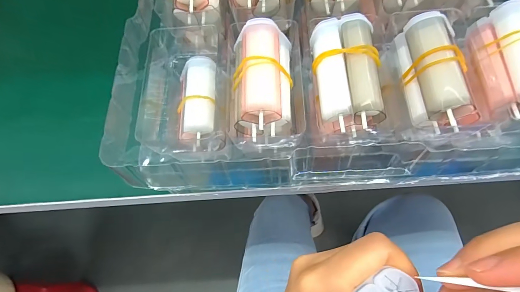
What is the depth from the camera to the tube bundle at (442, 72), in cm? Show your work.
Opposite edges: (423, 12), (455, 131)
Real size parallel to the image plane ≈ 7.3 cm
Apparent size = √((455 − 423)² + (131 − 12)²) = 123 px
Focal length ≈ 280 px
Depth = focal length × real size / apparent size = 280 × 7.3 / 123 = 16.6 cm
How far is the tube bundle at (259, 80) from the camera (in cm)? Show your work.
Opposite edges: (257, 18), (257, 141)
Real size parallel to the image plane ≈ 7.7 cm
Apparent size = 141 − 18 = 123 px
Depth = focal length × real size / apparent size = 280 × 7.7 / 123 = 17.5 cm
